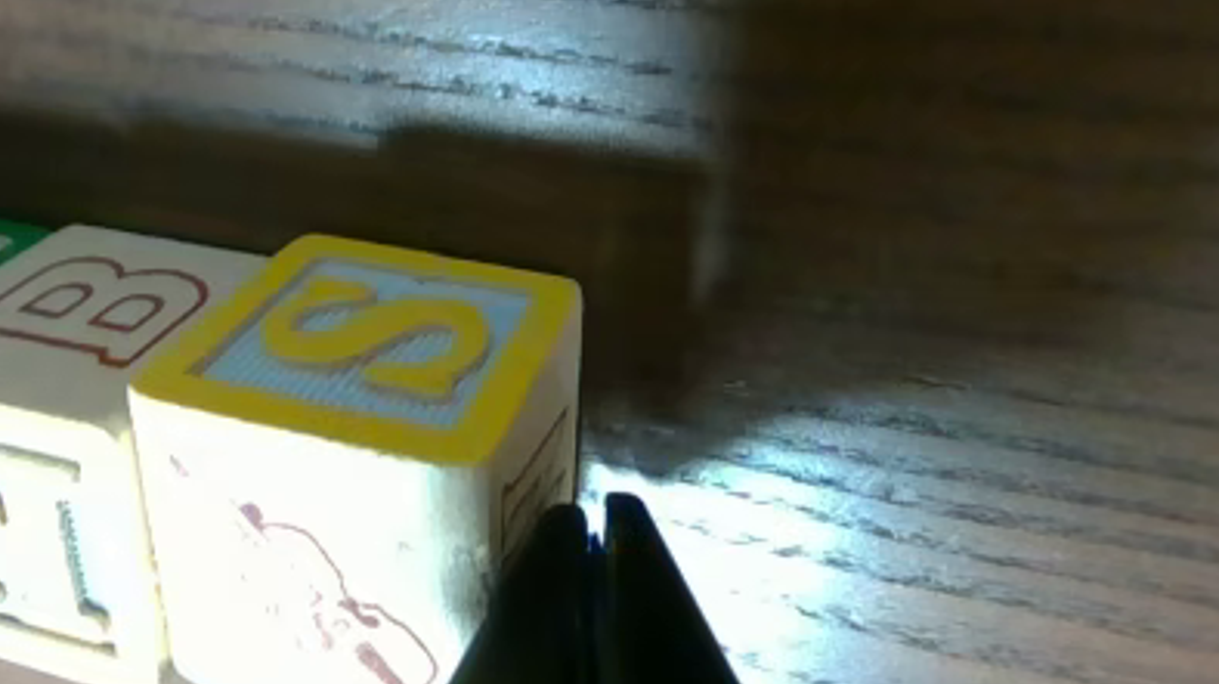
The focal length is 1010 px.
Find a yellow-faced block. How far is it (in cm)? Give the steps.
Position in the image: (360, 403)
Endpoints: (140, 449), (533, 517)
Size in pixels = √((533 - 140)² + (517 - 449)²) = 399 px
Actual size ≈ 3.2 cm
Depth = focal length × actual size / size in pixels = 1010 × 3.2 / 399 = 8.1 cm
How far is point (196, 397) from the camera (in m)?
0.078
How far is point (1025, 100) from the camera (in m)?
0.079
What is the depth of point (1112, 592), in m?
0.095
